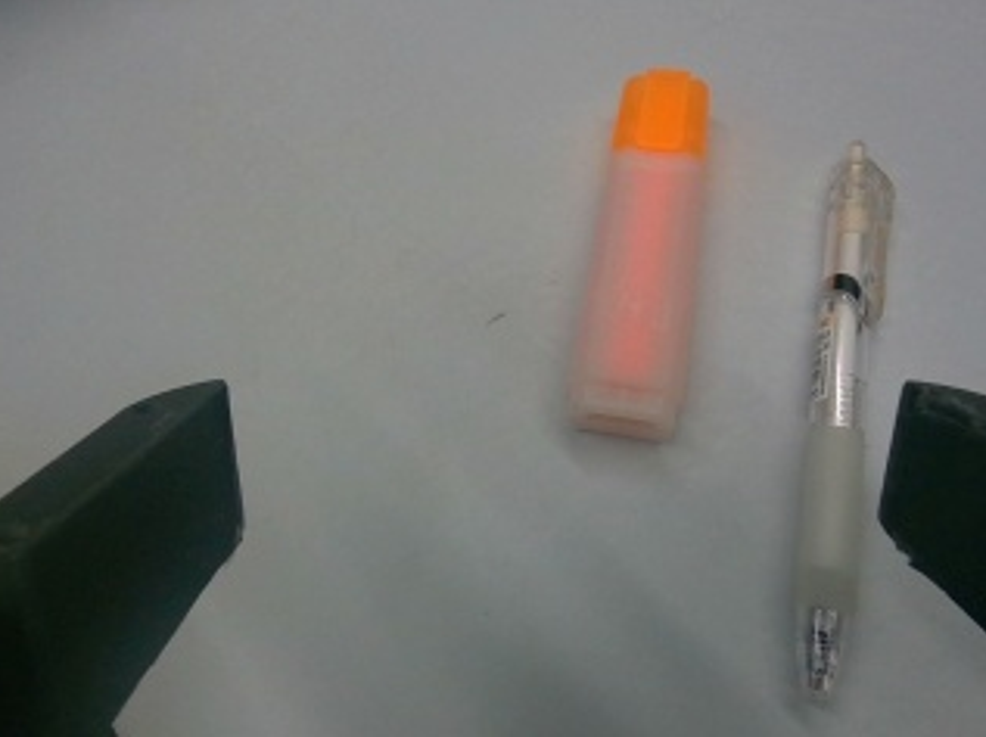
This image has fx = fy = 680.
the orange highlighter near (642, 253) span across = 0.026 meters
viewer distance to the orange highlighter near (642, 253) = 0.164 meters
